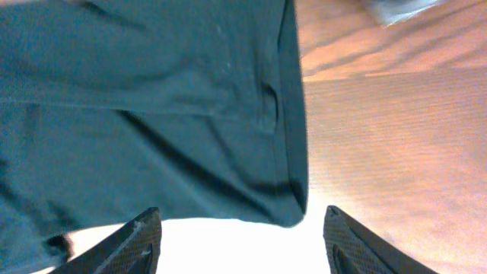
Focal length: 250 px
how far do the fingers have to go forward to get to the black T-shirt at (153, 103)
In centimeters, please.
22
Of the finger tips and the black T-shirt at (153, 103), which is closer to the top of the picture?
the black T-shirt at (153, 103)
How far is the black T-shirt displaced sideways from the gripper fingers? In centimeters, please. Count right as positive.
-11
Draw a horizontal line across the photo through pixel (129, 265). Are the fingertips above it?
yes
